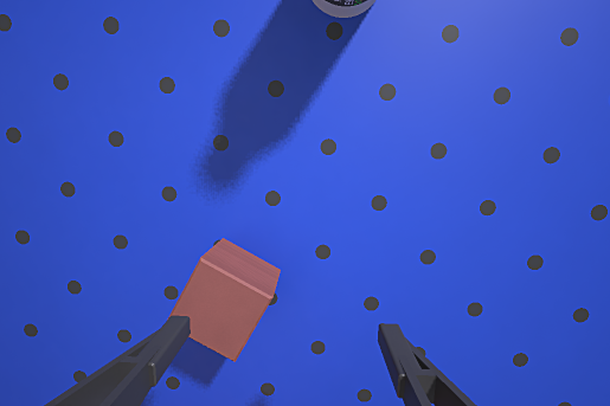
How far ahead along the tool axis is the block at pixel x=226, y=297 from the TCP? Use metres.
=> Looks like 0.052 m.
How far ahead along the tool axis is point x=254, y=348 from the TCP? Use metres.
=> Looks like 0.099 m.
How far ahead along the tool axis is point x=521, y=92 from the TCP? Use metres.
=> Looks like 0.107 m.
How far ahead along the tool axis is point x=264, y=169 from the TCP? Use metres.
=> Looks like 0.105 m.
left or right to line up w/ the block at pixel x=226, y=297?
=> For the block at pixel x=226, y=297, it's left.
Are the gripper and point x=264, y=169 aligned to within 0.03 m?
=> no
